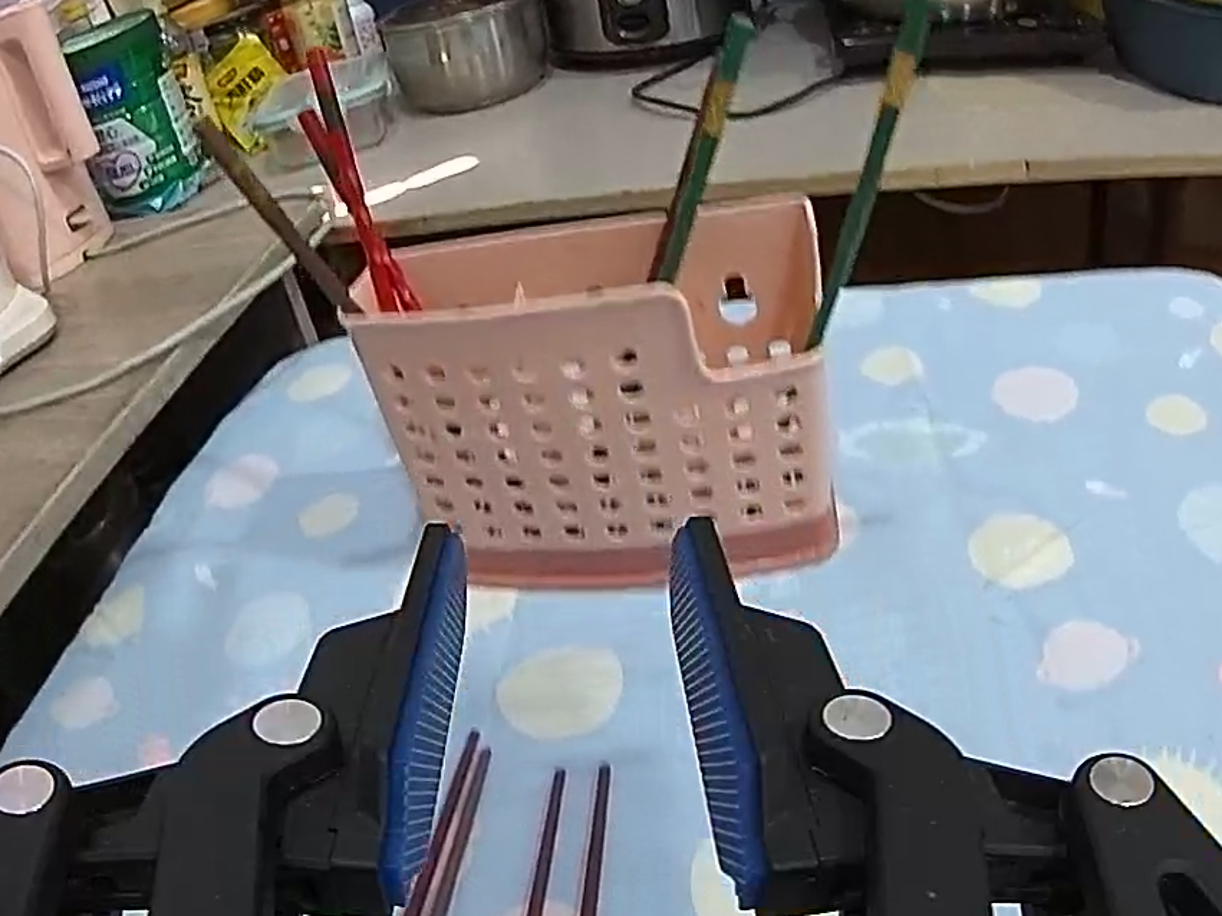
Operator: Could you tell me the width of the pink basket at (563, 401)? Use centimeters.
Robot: 18 cm
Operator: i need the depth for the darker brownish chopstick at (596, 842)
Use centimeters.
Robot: 28 cm
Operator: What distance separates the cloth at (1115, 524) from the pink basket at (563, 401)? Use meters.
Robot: 0.25 m
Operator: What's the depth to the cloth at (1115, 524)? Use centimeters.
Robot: 34 cm
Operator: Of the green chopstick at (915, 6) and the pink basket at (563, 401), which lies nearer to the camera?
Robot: the green chopstick
